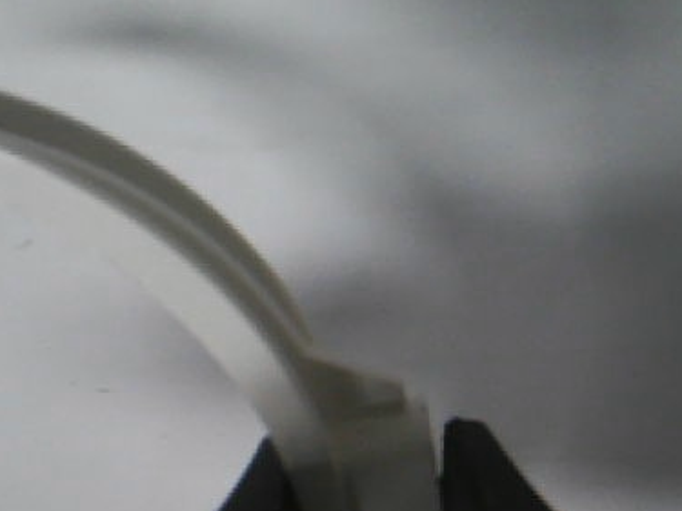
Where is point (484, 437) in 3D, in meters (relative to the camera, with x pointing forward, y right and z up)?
(0.105, 0.017, -0.021)

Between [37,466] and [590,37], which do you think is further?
[37,466]

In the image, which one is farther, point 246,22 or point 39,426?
point 39,426

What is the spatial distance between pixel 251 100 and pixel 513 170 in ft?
0.155

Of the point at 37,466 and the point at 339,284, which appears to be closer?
the point at 339,284

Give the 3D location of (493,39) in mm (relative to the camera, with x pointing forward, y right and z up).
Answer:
(148, 25, 36)

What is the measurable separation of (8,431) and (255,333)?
0.360ft

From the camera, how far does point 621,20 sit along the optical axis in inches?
5.69

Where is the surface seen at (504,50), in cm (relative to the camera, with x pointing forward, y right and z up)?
(14.8, 2.7, 3.4)

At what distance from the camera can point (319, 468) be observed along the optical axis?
0.325 feet

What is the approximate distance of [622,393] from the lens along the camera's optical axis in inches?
6.50

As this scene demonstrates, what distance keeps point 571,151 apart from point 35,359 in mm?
110

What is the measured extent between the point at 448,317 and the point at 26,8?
0.301 feet

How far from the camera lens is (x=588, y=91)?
14.9 cm

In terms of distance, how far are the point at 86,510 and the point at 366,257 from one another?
8.2 cm

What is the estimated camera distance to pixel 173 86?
15.8 cm

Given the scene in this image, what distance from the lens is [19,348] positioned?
0.179m

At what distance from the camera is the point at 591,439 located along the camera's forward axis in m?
0.169

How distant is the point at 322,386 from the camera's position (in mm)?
103

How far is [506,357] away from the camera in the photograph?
0.166 m
